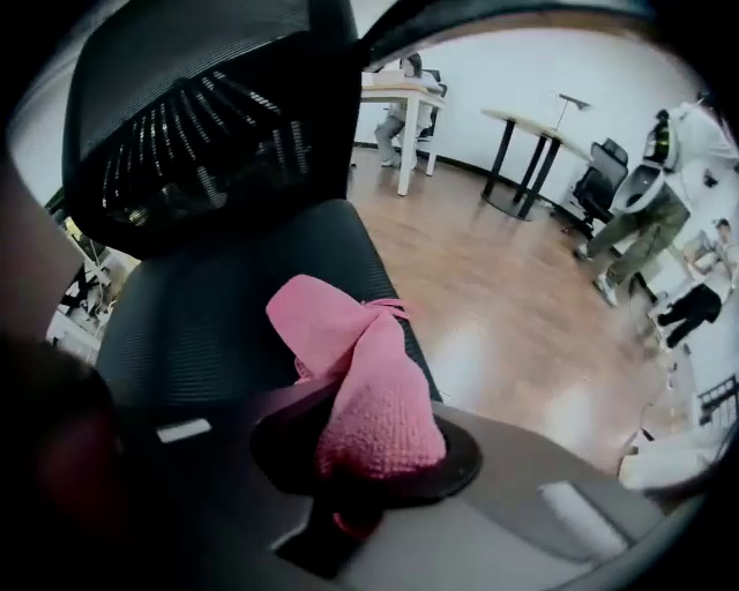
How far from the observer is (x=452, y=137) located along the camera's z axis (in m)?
1.649

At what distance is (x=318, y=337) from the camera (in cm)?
11.2

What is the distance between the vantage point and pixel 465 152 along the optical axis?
1698 mm

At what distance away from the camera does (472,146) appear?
5.215 feet
